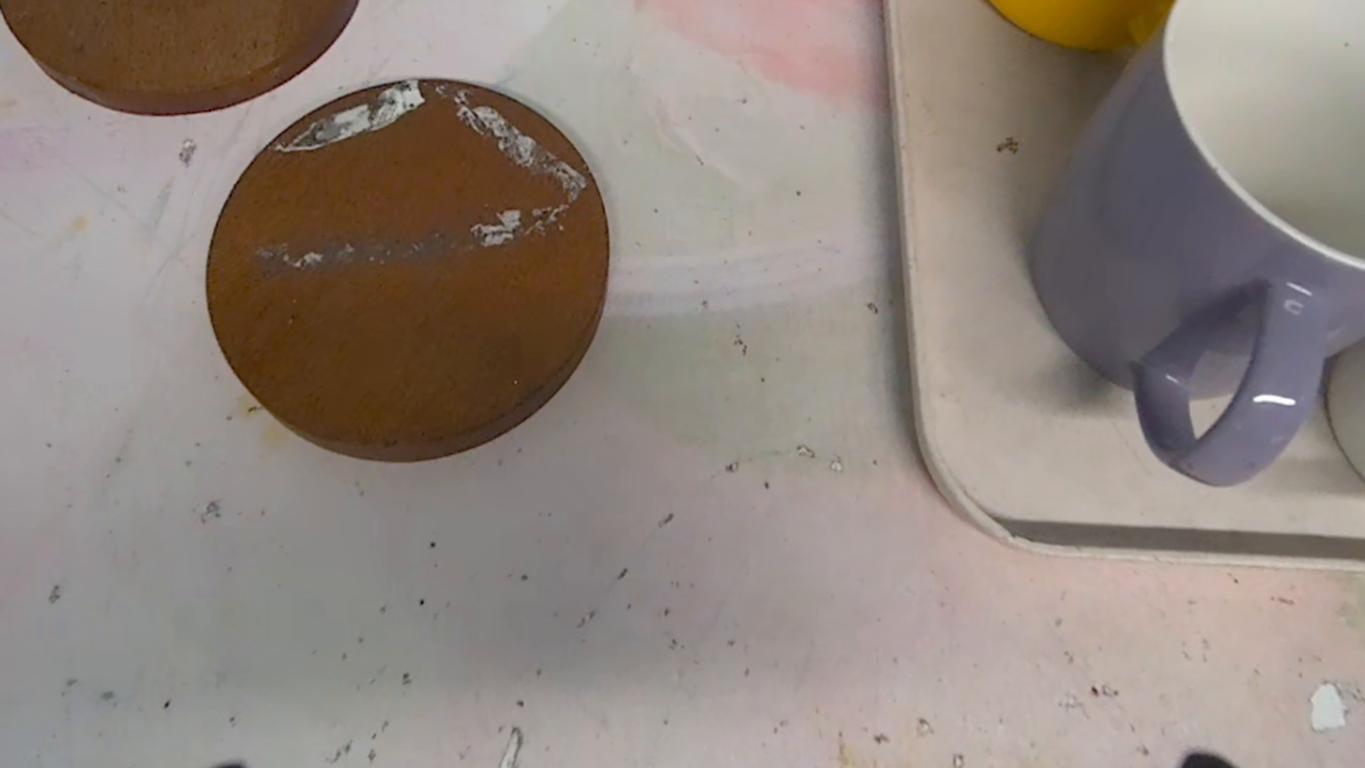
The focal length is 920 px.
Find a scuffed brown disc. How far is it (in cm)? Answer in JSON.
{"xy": [409, 253], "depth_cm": 26.0}
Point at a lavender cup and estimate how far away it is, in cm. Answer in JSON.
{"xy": [1226, 243], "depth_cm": 20.4}
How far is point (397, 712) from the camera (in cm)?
22.0
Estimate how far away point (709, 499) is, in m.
0.249
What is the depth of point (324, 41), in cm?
29.9
